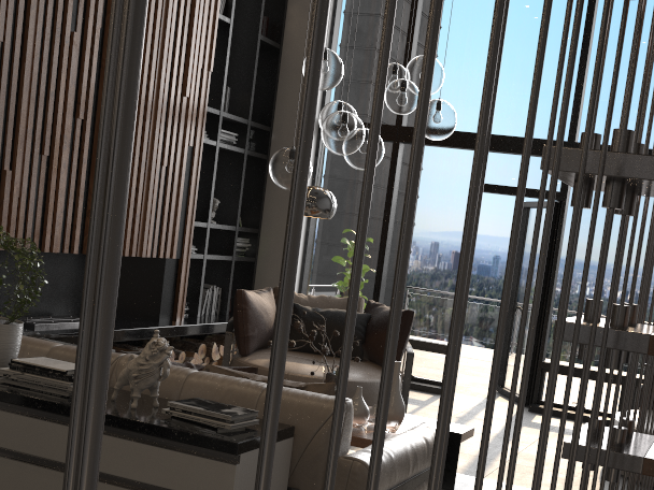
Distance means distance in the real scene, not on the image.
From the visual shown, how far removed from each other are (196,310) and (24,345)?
490 centimetres

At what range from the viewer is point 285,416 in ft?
11.2

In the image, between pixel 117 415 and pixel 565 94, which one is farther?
pixel 117 415

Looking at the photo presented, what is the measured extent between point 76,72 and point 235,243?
2.85 m

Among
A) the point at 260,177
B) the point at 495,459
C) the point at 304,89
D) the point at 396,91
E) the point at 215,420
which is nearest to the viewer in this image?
the point at 304,89

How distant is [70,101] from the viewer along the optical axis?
6790 mm

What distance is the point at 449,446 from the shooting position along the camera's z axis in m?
5.33

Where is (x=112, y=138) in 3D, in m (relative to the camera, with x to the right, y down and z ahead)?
(-0.06, -0.03, 0.28)

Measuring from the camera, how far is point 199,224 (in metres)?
8.72

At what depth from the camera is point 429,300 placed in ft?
30.3

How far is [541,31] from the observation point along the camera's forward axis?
712mm

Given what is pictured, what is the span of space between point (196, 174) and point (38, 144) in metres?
1.91

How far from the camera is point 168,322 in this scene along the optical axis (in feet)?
26.6

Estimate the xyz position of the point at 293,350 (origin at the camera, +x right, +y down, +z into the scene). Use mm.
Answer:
(-273, 857, 7615)

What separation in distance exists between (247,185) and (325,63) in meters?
4.42

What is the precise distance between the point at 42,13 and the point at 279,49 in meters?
3.50

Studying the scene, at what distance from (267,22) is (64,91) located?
3.33 m

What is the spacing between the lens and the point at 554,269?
339 inches

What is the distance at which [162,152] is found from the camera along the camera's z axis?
7854 mm

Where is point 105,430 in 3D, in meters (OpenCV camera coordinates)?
(-0.75, 0.64, 3.26)

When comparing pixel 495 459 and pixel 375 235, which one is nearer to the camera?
pixel 495 459

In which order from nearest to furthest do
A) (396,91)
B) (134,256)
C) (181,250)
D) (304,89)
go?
(304,89) < (396,91) < (134,256) < (181,250)

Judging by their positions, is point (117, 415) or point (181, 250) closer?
point (117, 415)
